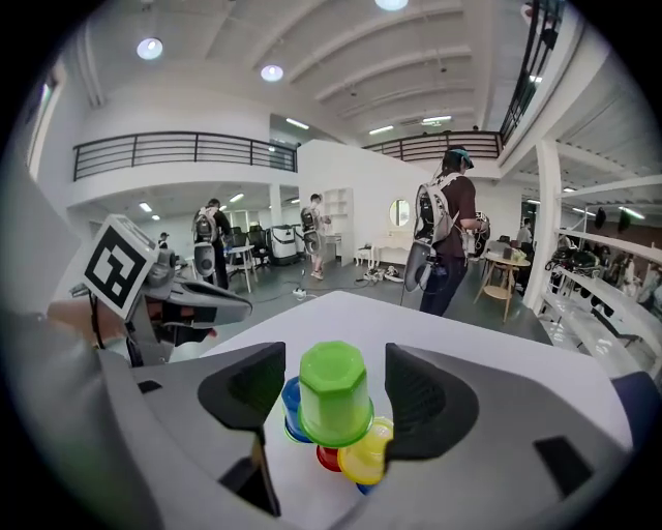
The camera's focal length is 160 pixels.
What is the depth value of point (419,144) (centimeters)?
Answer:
Approx. 369.3 centimeters.
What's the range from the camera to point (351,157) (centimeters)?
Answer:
Approx. 350.4 centimeters.
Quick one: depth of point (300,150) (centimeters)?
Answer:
Approx. 438.4 centimeters.
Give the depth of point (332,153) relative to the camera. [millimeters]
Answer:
Approx. 3751 millimeters.
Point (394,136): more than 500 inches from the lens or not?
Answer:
No.
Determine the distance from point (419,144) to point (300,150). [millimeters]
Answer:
Approx. 3745 millimeters.
